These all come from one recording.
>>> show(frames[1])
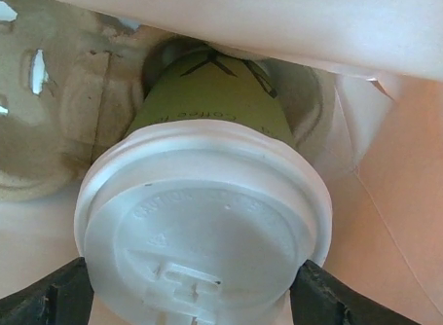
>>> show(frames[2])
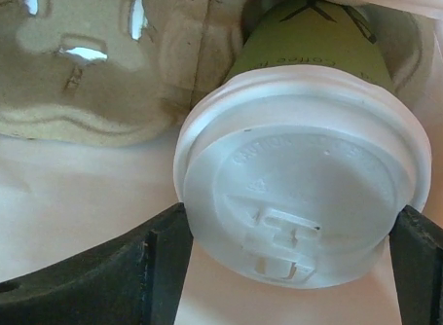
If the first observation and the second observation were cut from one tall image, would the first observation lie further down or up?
up

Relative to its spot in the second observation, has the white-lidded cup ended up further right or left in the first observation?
left

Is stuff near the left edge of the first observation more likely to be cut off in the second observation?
no

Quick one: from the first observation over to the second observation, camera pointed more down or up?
down

